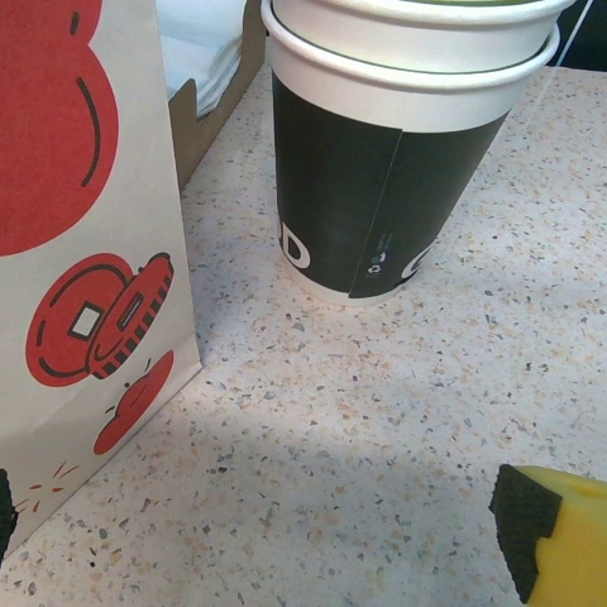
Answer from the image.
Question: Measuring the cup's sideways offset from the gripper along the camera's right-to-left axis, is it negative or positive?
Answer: negative

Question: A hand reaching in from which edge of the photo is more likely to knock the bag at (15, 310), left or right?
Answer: left

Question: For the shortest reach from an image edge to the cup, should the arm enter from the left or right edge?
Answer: right

